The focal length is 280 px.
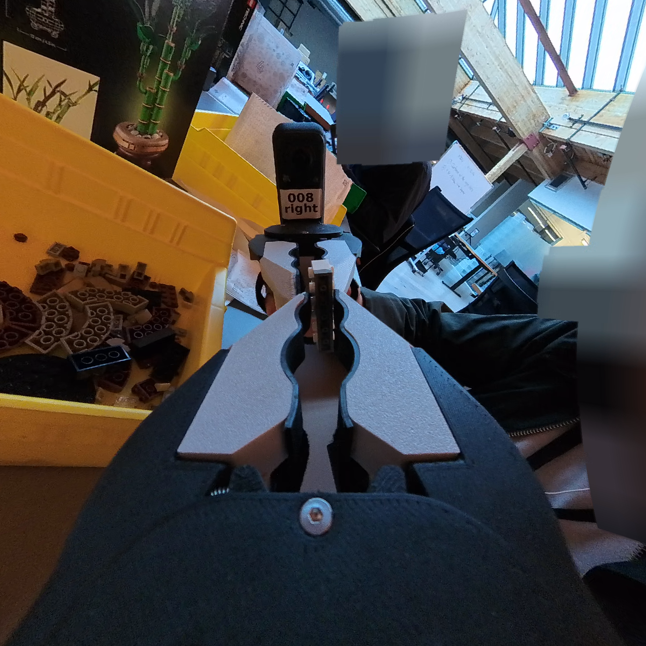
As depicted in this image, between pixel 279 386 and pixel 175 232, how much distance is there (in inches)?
10.05

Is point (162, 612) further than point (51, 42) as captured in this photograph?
No

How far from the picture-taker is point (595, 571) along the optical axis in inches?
10.20

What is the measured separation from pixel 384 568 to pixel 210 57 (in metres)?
0.456

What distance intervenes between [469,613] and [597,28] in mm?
7342

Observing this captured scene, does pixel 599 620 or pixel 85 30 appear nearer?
pixel 599 620

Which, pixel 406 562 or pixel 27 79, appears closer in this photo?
pixel 406 562

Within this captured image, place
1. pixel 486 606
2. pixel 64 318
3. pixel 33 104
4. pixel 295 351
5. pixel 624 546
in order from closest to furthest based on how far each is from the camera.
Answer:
pixel 486 606
pixel 295 351
pixel 64 318
pixel 33 104
pixel 624 546

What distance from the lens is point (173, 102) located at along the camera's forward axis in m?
0.321

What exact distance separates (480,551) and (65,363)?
248mm

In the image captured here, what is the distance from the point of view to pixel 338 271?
17.8cm

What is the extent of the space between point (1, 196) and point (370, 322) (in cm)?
30.9

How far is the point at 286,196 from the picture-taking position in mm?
263

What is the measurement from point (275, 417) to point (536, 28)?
701.8 centimetres

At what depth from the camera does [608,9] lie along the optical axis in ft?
12.903

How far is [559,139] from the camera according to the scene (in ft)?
16.117

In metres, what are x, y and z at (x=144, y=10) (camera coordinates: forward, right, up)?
(0.243, -0.155, 0.273)

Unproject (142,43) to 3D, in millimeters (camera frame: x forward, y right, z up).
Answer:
(260, -167, 260)

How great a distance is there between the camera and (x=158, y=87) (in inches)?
11.70

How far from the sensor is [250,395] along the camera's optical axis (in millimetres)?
79

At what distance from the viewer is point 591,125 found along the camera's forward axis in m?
4.630

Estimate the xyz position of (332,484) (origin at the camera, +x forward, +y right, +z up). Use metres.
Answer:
(0.281, 0.010, -0.159)

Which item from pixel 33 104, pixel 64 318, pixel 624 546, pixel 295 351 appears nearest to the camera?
pixel 295 351
